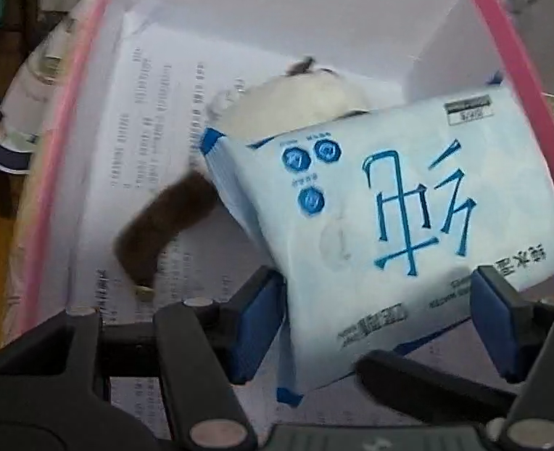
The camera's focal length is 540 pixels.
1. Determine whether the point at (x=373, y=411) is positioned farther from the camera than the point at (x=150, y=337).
Yes
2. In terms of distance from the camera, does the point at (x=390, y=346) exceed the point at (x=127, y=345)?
Yes
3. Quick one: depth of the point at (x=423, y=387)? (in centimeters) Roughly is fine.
12 cm
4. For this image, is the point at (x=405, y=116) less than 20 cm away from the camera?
Yes
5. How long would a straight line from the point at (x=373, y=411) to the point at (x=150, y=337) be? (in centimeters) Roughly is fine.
17 cm
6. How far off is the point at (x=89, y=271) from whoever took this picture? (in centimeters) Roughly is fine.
23 cm
